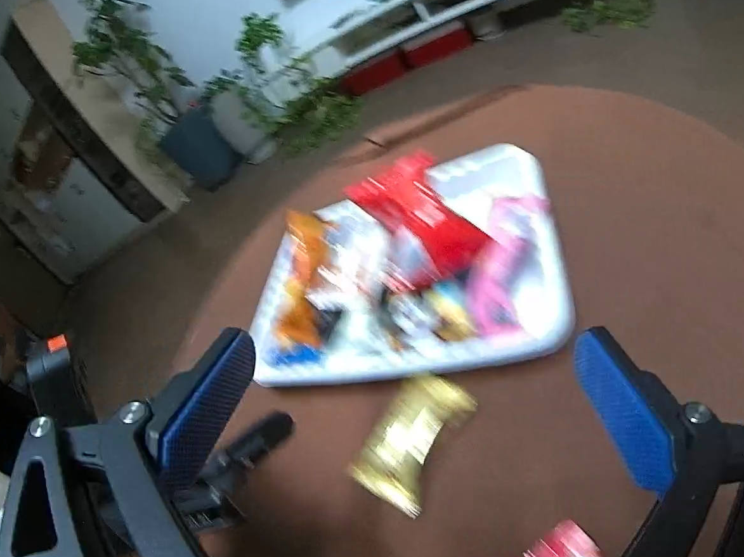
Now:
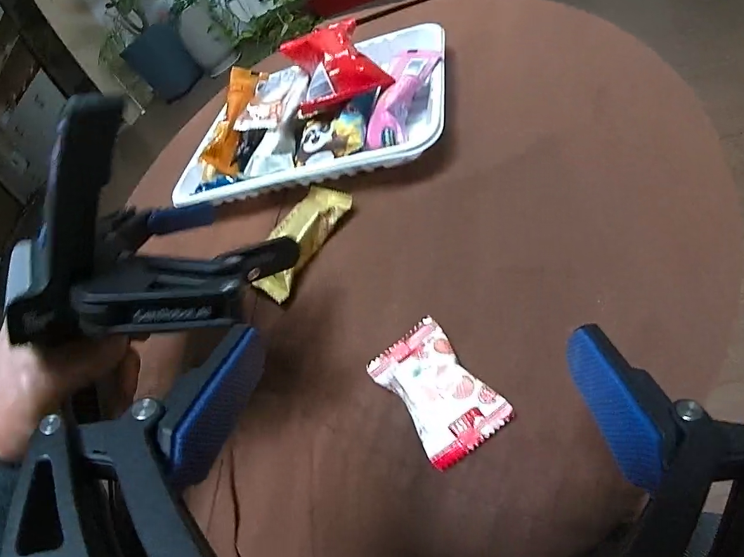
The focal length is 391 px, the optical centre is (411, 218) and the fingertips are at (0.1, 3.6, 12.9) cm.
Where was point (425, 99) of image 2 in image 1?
[531, 259]
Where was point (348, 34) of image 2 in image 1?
[427, 181]
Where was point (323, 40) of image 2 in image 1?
[400, 192]
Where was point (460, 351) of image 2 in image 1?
[606, 551]
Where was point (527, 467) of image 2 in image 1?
out of view
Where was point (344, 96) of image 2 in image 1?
[439, 267]
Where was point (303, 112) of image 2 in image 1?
[393, 288]
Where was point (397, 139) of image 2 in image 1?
[512, 320]
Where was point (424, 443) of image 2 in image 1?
out of view
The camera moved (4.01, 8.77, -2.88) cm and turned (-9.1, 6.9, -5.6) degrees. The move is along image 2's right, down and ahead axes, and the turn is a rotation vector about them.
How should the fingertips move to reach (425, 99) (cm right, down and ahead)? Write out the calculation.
In image 1: (531, 259)
Lens distortion: small
Without the rotation = (531, 259) rotated by (9.1, -6.9, 5.6) degrees = (479, 205)
Parallax in y = 205 − 99 = 106 px
Pixels from centre = 205 − 218 = -13 px
Depth = (focal length × move down − pixels from centre × move ahead) ÷ parallax = (391 × 8.77 − (-13) × (-2.88)) ÷ 106 = (3429.07 − 37.44) ÷ 106 = 3391.63 ÷ 106 = 32.0 cm
Right of the camera ≈ 1.2 cm
Down from the camera ≈ -10.1 cm
From the fingertips = (right, down, depth) − fingertips = (1.2, -10.1, 32.0) − (0.1, 3.6, 12.9) = (1.1, -13.7, 19.1) cm
If I closed now, would that point be between the fingertips? no
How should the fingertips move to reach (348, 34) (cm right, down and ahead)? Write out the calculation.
In image 1: (427, 181)
Lens distortion: too large to triangulate
Depth ≈ 30.6 cm
Right of the camera ≈ -5.4 cm
Down from the camera ≈ -15.9 cm
From the fingertips = (right, down, depth) − fingertips = (-5.4, -15.9, 30.6) − (0.1, 3.6, 12.9) = (-5.5, -19.5, 17.7) cm
If I closed now, would that point be between the fingertips? no
